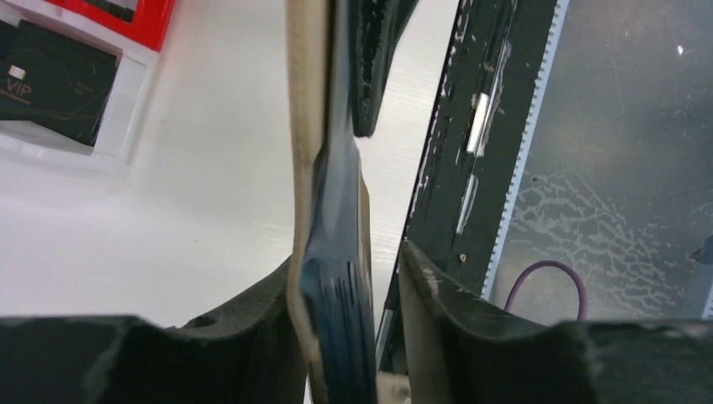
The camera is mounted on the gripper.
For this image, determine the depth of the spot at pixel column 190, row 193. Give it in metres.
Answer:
0.39 metres.
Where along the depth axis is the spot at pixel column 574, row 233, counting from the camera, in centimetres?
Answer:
47 centimetres.
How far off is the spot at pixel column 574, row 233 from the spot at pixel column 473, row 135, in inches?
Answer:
7 inches.
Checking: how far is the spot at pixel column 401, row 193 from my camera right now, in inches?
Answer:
17 inches.
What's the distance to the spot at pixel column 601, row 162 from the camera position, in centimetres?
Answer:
46 centimetres.
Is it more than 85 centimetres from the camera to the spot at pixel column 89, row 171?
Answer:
Nope.
